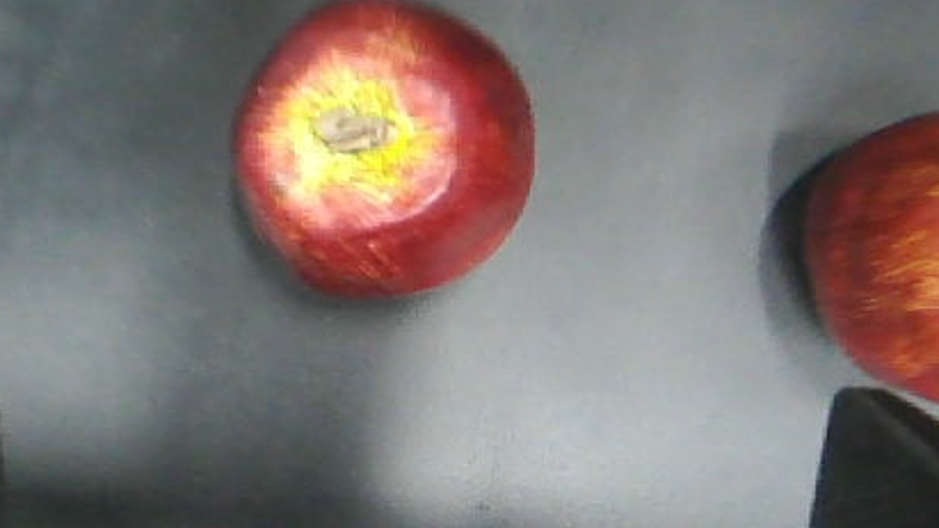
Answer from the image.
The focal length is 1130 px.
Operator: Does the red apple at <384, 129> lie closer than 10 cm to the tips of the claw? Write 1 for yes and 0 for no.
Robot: 0
